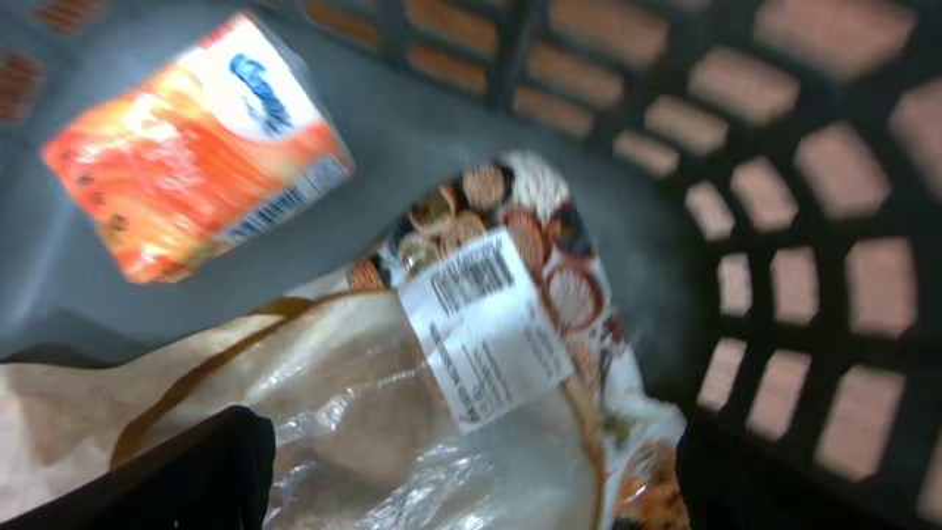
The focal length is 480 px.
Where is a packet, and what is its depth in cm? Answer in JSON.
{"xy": [197, 159], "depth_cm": 14.2}
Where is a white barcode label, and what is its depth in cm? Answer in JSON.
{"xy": [326, 174], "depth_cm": 15.7}
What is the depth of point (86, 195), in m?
0.141
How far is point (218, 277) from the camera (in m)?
0.164
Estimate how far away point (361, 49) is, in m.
0.155
